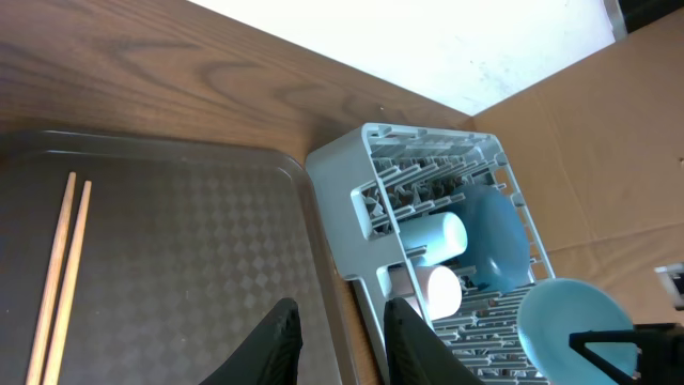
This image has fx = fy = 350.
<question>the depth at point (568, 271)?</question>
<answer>about 81.3 cm</answer>
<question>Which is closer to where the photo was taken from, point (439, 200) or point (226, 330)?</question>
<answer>point (226, 330)</answer>
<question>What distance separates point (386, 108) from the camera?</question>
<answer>about 66.5 cm</answer>
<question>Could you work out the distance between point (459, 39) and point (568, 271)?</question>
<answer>about 59.3 cm</answer>
